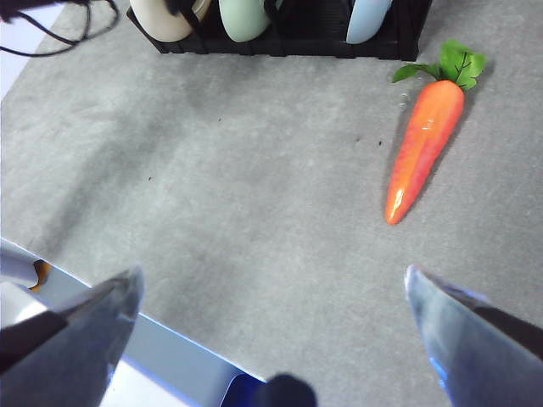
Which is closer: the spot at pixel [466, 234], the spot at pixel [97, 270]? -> Should be the spot at pixel [466, 234].
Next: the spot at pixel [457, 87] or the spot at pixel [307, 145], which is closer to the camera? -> The spot at pixel [457, 87] sits closer.
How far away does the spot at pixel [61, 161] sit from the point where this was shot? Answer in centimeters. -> Roughly 60.1 centimetres.
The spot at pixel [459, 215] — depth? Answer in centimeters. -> About 33.6 centimetres.
